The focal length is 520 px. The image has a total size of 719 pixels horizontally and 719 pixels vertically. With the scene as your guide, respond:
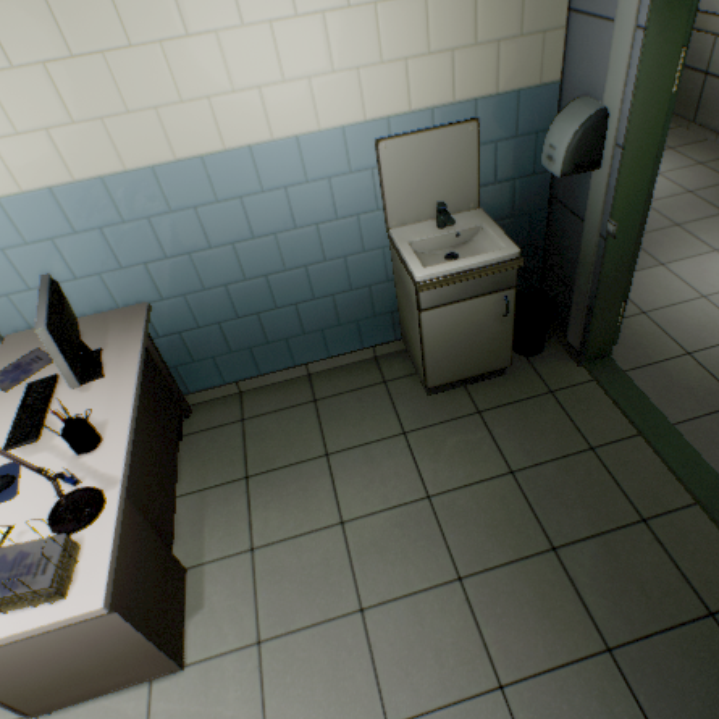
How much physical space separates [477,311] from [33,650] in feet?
8.48

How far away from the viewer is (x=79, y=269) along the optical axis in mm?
3014

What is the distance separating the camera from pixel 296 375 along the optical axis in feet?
12.4

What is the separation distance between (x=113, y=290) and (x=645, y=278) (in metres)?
3.83

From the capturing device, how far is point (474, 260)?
2.78 meters

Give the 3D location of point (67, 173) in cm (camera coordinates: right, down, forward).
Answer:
(-143, -91, 271)

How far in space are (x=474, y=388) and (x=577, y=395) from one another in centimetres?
66

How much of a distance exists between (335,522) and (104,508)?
47.2 inches

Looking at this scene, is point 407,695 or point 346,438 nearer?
point 407,695

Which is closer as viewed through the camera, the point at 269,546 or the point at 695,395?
the point at 269,546

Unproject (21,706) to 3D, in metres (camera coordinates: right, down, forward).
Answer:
(-1.41, 1.47, 2.21)

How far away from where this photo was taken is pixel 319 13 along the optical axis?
250 cm

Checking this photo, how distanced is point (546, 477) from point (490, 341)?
898 millimetres

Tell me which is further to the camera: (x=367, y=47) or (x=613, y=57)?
(x=367, y=47)

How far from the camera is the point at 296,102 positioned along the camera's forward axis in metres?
2.71

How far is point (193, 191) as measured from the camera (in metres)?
2.88

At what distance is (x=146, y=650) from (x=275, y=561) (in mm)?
731

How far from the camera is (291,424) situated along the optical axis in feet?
11.3

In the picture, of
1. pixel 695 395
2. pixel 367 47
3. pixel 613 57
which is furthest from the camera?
pixel 695 395

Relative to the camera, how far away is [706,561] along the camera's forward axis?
7.61ft

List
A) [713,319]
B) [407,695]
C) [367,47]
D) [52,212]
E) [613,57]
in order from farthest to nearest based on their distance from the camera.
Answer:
[713,319], [52,212], [367,47], [613,57], [407,695]

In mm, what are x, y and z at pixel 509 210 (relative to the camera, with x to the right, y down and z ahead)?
(980, -951, 3326)

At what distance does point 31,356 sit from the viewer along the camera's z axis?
2.92m
